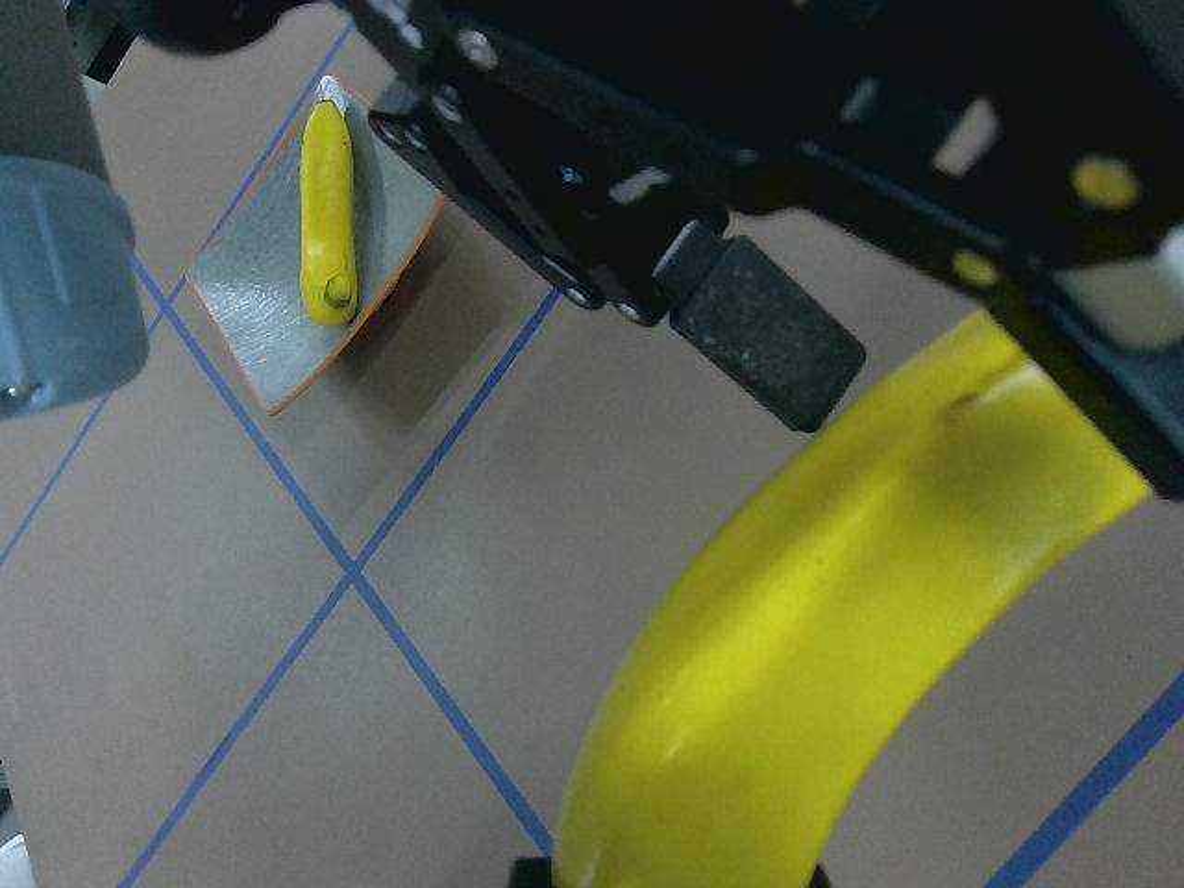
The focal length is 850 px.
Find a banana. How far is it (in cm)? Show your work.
Position in the image: (874, 559)
Edge pixels: (707, 545), (904, 717)
Span in pixels = sqrt((904 - 707)**2 + (717 - 545)**2) = 262 px
Actual span ~ 3.5 cm
Distance = focal length * actual span / span in pixels = 850 * 3.5 / 262 = 11.4 cm
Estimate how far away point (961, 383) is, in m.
0.121
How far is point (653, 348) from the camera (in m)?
0.517
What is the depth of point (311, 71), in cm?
80.0
